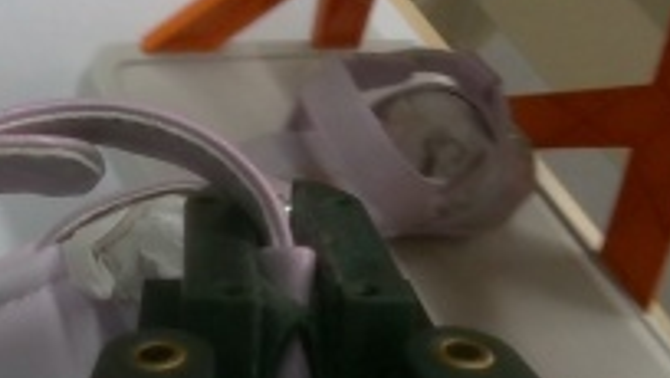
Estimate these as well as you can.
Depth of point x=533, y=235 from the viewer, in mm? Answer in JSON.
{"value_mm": 387}
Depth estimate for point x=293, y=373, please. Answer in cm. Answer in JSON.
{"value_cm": 8.5}
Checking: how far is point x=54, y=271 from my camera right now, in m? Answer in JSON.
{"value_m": 0.171}
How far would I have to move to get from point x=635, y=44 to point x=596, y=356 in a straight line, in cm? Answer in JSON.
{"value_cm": 136.3}
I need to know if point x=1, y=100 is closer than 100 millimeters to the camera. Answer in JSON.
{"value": false}
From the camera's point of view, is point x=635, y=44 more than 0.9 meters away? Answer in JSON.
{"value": true}
